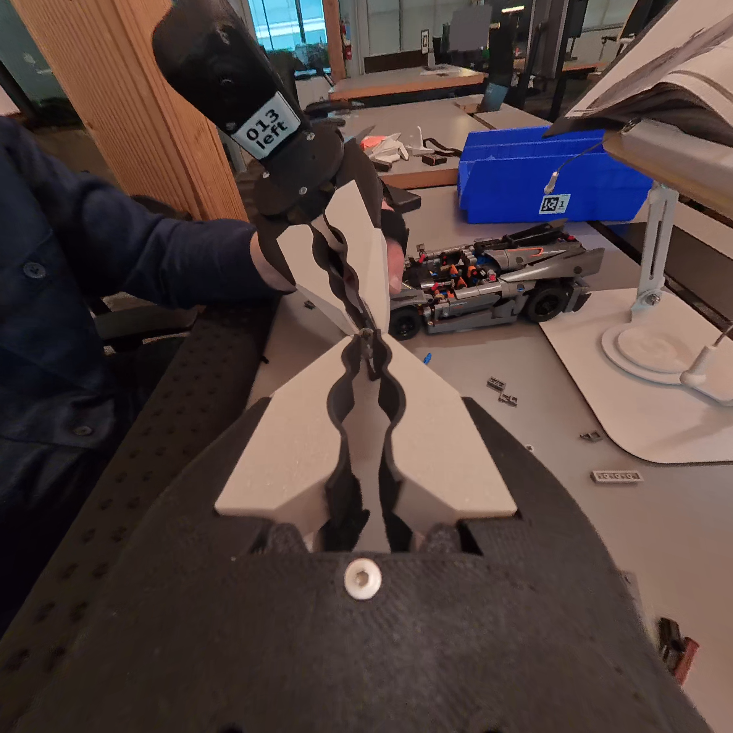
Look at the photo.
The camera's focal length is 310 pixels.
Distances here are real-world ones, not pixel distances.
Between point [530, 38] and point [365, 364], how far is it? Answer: About 1815 millimeters
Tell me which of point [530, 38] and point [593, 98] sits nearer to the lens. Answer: Point [593, 98]
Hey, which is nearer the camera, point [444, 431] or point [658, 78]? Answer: Point [444, 431]
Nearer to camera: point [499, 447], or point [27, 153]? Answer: Point [499, 447]
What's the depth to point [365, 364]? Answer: About 340 millimeters
